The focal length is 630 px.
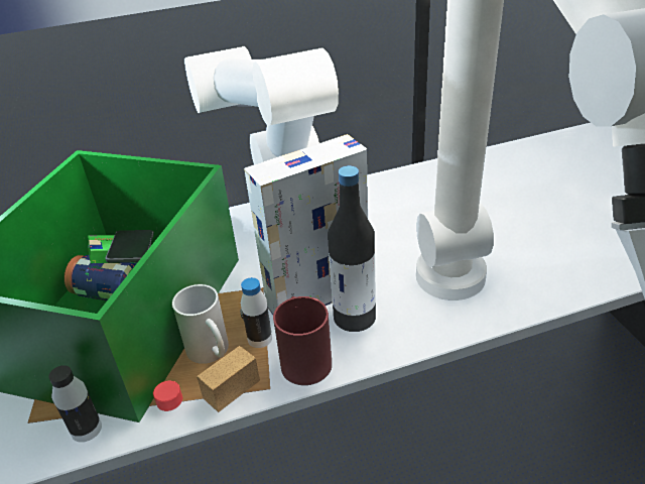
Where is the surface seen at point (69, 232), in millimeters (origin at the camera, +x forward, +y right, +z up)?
(1206, -481, 18)

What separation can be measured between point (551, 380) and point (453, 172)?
1176 mm

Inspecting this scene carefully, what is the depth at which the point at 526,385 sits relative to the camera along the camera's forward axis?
1.917 m

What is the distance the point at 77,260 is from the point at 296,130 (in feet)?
1.568

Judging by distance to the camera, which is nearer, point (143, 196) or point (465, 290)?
point (465, 290)

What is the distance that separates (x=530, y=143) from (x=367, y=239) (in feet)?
2.528

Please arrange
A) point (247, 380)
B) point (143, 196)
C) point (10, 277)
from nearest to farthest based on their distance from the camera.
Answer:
point (247, 380) → point (10, 277) → point (143, 196)

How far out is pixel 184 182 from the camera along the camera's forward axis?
1.171 meters

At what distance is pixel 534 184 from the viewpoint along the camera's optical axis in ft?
4.659

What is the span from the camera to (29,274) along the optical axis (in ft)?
3.669

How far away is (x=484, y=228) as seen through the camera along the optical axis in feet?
3.546

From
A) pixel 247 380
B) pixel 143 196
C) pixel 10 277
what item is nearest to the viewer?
pixel 247 380

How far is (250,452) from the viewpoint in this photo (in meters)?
1.797

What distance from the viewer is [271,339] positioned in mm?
1086

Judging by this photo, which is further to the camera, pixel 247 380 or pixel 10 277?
pixel 10 277

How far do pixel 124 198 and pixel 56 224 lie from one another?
135 millimetres

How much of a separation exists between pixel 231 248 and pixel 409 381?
0.956 meters

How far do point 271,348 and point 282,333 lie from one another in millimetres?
138

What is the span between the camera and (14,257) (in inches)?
42.44

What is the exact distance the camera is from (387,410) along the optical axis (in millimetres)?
1877

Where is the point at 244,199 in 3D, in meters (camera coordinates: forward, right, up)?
(2.832, -0.349, 0.192)

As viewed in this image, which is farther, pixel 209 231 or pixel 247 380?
pixel 209 231

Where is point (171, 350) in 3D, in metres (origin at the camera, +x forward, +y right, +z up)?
(1.043, -0.248, -0.178)
